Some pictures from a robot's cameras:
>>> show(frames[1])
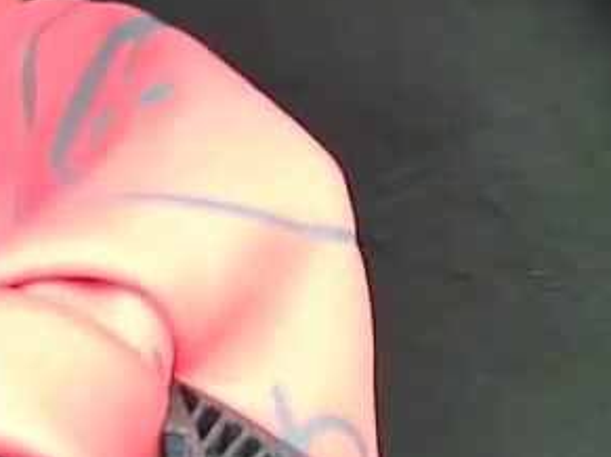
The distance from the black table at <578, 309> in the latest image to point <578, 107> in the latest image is 6.8 centimetres.
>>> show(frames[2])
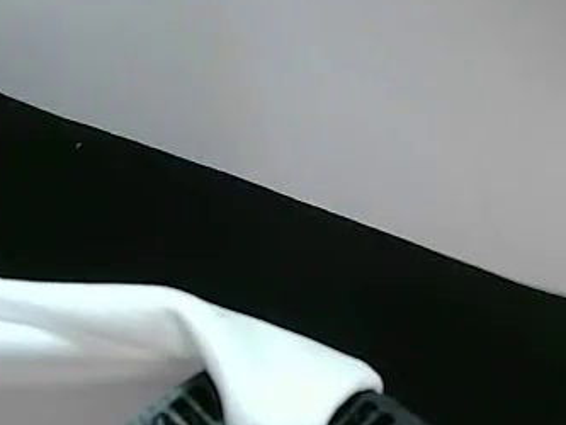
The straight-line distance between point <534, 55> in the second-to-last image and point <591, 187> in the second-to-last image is 4.9 centimetres.
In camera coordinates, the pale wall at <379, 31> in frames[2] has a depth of 30.7 centimetres.
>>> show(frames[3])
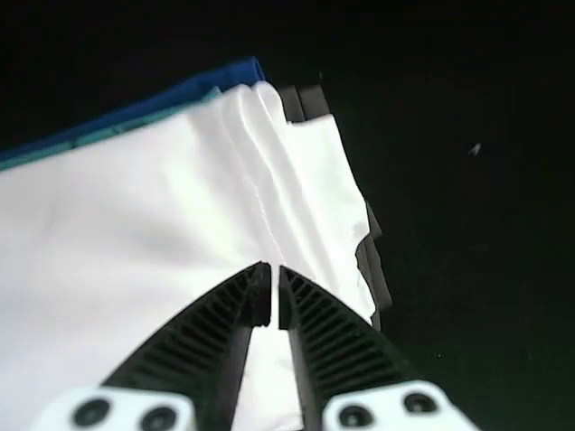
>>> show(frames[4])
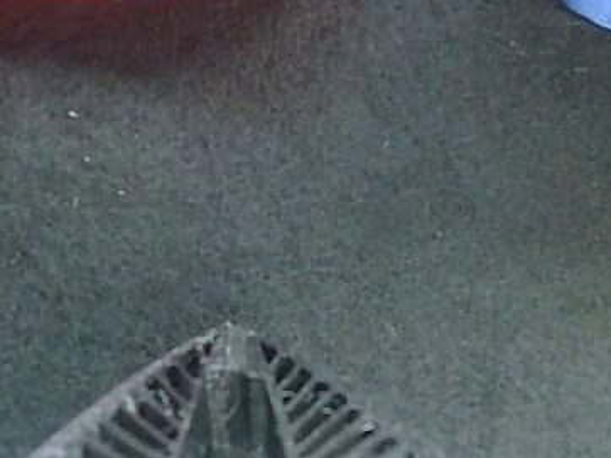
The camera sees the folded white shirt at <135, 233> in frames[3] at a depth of 20.7 centimetres.
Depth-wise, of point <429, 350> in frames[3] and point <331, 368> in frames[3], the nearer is point <331, 368> in frames[3].
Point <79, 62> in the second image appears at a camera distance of 35.5 centimetres.
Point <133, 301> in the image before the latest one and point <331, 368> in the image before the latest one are 14.3 centimetres apart.
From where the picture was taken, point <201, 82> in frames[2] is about 34.7 centimetres away.
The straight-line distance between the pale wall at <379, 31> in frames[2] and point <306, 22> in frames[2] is 3.0 centimetres.
